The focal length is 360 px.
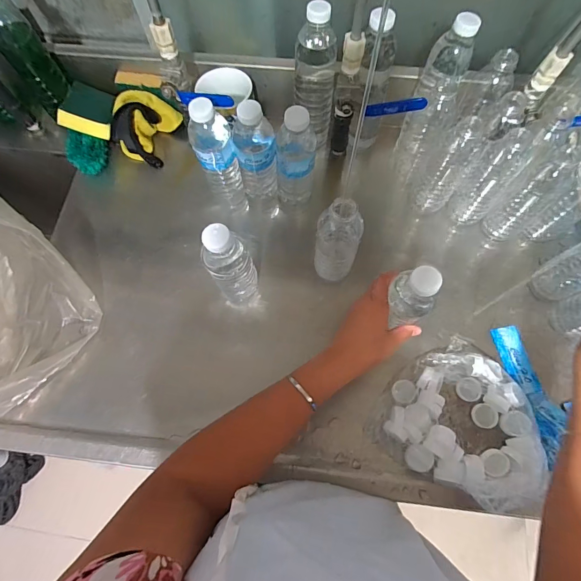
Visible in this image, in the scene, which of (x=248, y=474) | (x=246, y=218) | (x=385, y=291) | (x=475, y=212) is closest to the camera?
(x=248, y=474)

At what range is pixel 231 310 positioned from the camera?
1.823 feet

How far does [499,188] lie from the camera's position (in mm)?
534

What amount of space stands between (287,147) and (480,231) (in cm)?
34.0

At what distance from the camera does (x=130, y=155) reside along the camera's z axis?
0.658m

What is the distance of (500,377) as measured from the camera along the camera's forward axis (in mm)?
491

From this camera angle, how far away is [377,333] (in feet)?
1.408

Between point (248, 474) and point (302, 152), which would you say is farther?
point (302, 152)

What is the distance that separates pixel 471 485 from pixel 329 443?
17.6 cm

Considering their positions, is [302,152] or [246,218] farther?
[246,218]

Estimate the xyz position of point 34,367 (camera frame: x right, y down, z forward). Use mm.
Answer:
(-360, 108, 512)

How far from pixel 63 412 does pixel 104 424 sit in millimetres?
67

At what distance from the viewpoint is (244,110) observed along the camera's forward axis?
1.493 feet

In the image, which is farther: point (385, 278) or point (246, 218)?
point (246, 218)

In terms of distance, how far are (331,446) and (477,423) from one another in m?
0.199

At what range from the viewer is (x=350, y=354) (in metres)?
0.423

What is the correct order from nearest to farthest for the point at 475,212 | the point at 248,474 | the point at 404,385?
1. the point at 248,474
2. the point at 404,385
3. the point at 475,212

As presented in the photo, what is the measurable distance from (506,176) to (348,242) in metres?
0.264

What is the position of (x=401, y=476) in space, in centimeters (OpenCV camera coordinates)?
(14.6, 24.6, 48.1)

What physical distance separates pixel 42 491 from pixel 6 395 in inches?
43.63

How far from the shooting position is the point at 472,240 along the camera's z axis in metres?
0.603

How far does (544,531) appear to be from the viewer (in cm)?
35.5

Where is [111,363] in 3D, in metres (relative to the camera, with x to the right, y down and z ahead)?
(-0.263, 0.107, 0.534)
